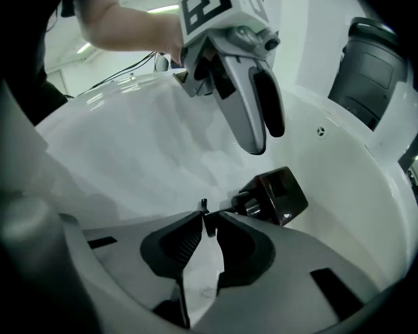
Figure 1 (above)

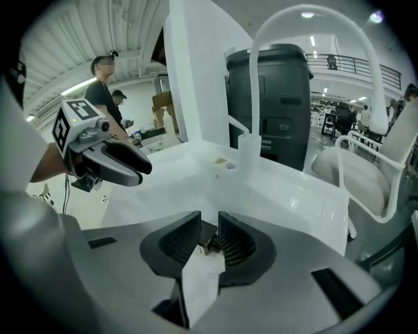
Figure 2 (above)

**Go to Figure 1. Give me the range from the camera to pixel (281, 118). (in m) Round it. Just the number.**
0.11

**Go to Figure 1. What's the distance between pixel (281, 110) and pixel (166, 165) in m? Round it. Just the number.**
0.20

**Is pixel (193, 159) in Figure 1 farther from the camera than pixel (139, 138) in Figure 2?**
no

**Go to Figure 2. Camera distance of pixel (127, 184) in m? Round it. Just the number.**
0.11

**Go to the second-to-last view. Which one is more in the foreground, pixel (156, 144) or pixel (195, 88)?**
pixel (195, 88)

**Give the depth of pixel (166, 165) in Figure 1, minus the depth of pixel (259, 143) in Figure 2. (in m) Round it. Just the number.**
-0.04

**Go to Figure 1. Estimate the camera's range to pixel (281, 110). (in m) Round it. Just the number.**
0.11

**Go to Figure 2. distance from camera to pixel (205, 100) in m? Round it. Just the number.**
0.52

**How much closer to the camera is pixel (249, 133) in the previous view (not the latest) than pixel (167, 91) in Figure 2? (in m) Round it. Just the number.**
1.15

